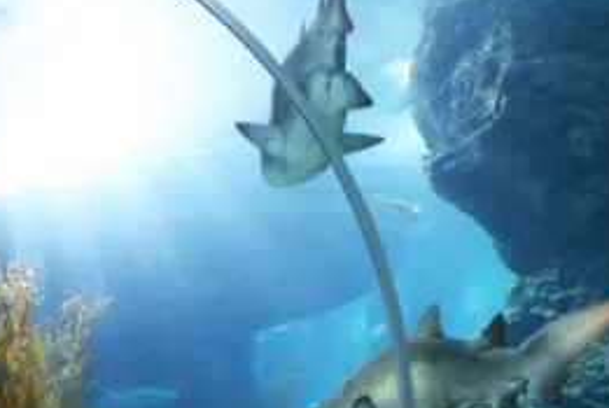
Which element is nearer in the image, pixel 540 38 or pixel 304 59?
pixel 304 59

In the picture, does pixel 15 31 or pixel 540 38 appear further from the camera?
pixel 540 38

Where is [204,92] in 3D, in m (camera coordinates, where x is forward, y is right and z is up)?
(21.93, -2.11, 2.34)

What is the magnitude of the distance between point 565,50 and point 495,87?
1051 millimetres

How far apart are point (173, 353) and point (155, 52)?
21609 millimetres

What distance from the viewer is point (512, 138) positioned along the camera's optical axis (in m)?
14.8

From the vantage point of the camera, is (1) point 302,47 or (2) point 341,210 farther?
(2) point 341,210

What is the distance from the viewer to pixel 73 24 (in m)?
9.50

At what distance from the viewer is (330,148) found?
502 centimetres

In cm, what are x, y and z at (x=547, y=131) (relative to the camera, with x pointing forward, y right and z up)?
(1448, 325, 97)

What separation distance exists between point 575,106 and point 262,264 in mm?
28052

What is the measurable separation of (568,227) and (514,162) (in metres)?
1.16

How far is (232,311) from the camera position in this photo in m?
39.2

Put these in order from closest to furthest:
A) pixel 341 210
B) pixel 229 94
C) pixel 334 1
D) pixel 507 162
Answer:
1. pixel 334 1
2. pixel 507 162
3. pixel 229 94
4. pixel 341 210

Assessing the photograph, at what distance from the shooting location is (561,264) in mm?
15002

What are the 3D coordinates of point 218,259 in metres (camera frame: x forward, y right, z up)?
(40.44, -3.36, -2.18)

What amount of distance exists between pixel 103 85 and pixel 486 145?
6413mm

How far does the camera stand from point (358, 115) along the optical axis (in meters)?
25.6

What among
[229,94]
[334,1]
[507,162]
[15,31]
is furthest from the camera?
[229,94]

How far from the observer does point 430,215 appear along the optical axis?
193 feet

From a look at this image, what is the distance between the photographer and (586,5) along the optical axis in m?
15.1

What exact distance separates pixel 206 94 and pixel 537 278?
9516mm

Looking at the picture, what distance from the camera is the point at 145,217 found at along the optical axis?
123ft
